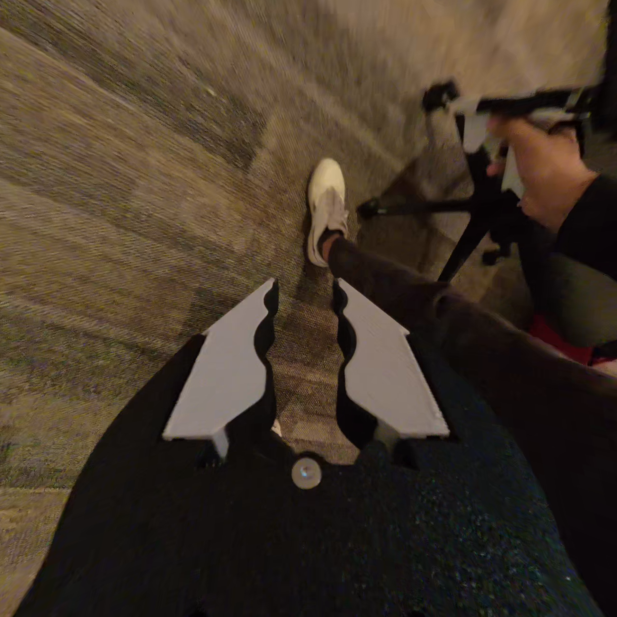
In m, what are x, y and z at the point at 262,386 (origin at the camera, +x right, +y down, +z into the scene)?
(-0.013, 0.022, 0.074)

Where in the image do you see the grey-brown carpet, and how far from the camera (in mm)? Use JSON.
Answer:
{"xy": [133, 200], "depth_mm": 596}

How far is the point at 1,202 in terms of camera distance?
0.52 m

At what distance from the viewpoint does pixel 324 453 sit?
1068mm

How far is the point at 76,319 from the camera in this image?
62.2cm

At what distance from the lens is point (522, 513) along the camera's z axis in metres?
0.05

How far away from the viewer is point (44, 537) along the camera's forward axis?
0.75 metres

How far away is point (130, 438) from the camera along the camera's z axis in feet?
0.20

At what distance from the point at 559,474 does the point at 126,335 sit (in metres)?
0.81

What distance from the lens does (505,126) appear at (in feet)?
0.96

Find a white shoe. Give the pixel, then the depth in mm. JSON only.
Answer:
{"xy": [326, 207], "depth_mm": 695}

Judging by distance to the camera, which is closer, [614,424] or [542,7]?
[614,424]

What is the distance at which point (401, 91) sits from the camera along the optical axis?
2.451 ft

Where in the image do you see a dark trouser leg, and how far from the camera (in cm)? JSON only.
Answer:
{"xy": [400, 287], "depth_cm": 40.8}

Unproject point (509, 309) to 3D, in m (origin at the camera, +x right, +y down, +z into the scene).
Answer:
(0.952, 0.004, 1.228)

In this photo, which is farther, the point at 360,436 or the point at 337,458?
the point at 337,458

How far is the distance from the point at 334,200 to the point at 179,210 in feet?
1.30

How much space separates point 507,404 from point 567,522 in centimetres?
8.0

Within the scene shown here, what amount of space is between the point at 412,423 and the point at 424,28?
3.544 feet

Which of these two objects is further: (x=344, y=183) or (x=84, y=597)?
(x=344, y=183)
